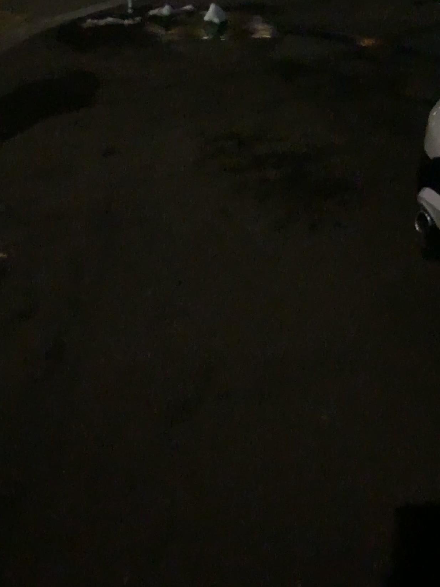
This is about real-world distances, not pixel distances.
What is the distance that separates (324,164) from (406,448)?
2.01m

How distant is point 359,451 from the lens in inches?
64.0

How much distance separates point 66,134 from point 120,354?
200 centimetres

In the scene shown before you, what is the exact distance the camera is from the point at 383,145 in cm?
355

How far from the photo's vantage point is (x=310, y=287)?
227 centimetres

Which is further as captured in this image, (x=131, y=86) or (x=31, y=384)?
(x=131, y=86)

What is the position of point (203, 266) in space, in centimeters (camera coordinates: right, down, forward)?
(-7, -11, 234)

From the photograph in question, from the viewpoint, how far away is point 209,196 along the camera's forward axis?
285 cm

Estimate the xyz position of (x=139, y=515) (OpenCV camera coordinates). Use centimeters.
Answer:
(-20, 54, 143)

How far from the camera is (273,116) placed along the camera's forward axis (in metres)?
3.90

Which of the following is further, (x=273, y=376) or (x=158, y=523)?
(x=273, y=376)

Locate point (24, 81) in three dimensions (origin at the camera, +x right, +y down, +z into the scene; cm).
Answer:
(-148, -160, 426)

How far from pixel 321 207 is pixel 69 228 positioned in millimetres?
1218

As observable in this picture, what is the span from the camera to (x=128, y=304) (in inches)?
82.9

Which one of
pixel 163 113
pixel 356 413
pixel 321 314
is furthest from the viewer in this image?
pixel 163 113

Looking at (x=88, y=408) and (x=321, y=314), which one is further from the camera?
(x=321, y=314)

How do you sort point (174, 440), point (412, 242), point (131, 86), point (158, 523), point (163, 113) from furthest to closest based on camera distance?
1. point (131, 86)
2. point (163, 113)
3. point (412, 242)
4. point (174, 440)
5. point (158, 523)

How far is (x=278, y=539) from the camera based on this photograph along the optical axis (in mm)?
1398

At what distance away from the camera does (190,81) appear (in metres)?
4.46

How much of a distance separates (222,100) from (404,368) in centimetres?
282

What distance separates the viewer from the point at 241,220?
2.67 m

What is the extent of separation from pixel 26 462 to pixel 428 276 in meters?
1.69

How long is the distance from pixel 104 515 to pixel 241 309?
0.92 m
